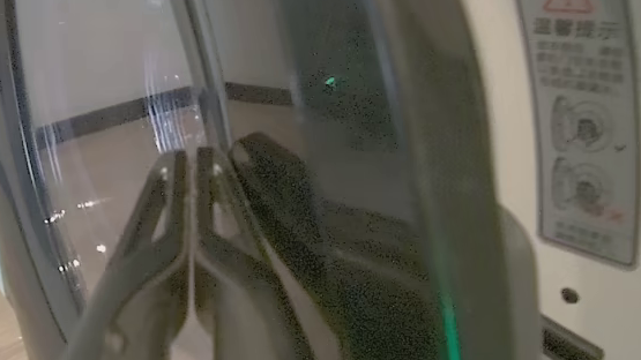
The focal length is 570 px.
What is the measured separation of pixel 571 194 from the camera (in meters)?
0.159

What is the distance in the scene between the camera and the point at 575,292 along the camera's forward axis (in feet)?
0.562

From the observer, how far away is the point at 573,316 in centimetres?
17.3

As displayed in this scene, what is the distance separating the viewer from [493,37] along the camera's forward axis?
0.507 feet

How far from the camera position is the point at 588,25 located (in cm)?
13.4

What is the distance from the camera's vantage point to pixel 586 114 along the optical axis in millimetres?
146

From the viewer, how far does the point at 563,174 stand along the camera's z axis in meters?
0.158

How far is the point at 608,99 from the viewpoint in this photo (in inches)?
5.48
